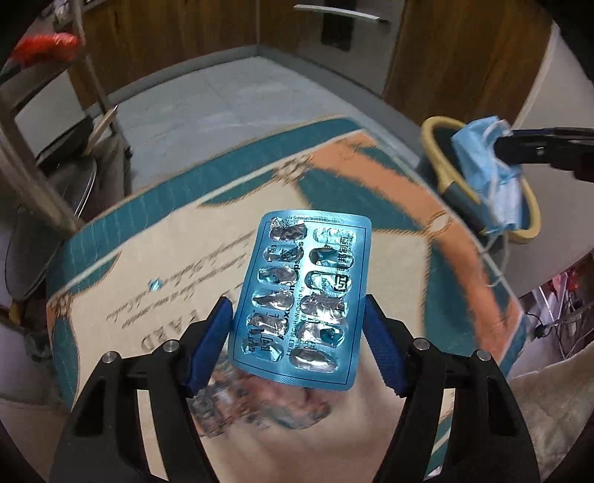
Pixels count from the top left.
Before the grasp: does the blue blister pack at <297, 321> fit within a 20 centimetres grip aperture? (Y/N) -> Y
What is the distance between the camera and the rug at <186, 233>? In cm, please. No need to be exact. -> about 20 centimetres
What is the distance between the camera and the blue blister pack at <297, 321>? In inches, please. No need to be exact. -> about 4 inches
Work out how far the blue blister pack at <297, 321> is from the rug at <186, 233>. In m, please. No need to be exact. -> about 0.15 metres
